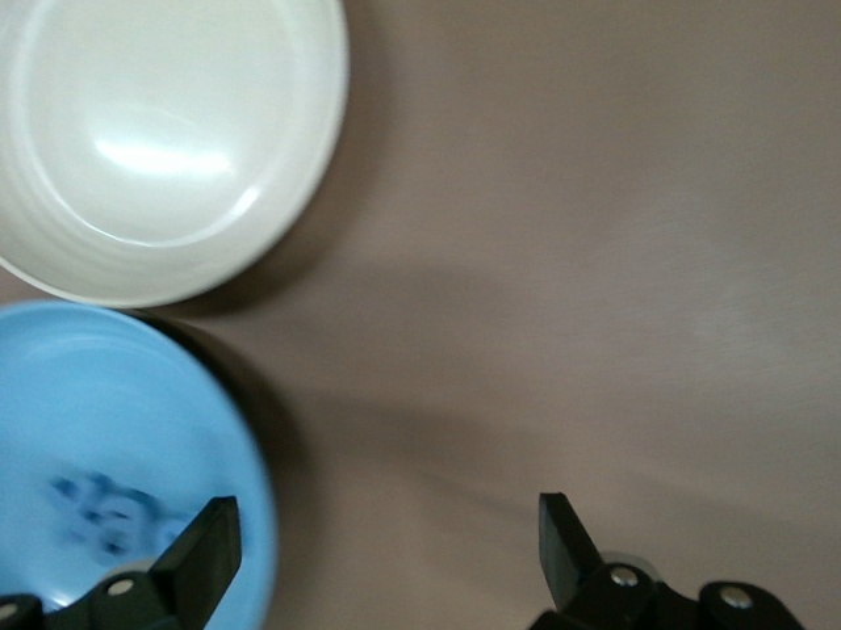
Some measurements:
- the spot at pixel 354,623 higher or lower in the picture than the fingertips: lower
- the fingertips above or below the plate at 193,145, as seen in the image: below
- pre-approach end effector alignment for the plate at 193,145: left 9.3 cm, up 12.9 cm
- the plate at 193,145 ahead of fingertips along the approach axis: 8.2 cm
